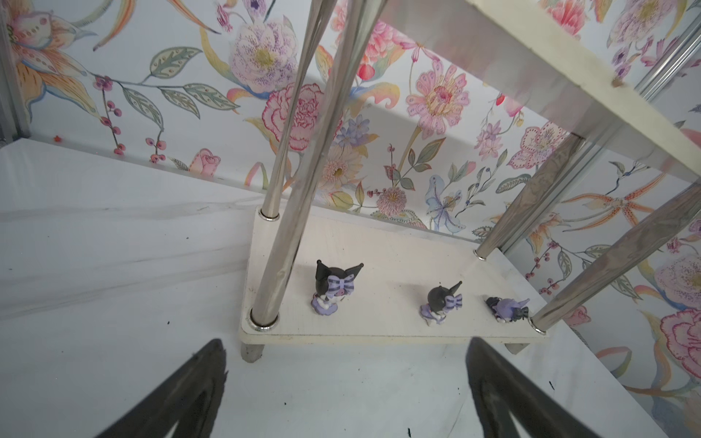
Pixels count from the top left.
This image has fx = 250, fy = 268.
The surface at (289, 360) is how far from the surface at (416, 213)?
approx. 53.5 centimeters

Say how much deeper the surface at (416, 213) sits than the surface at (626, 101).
approx. 55.2 centimeters

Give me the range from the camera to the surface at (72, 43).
approx. 37.1 centimeters

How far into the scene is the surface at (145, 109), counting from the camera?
approx. 43.7 centimeters

